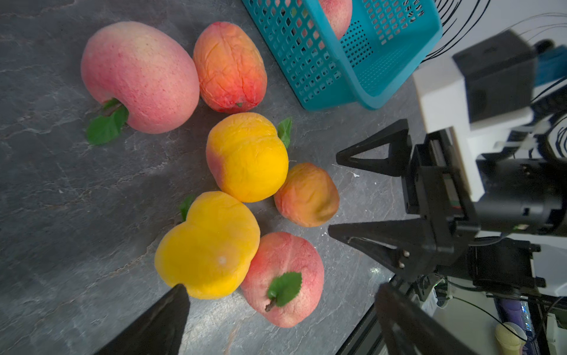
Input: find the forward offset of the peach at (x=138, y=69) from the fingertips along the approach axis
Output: 82 millimeters.
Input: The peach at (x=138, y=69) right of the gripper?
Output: No.
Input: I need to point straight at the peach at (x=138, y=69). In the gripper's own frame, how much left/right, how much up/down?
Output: Left: 92 millimeters; up: 90 millimeters.
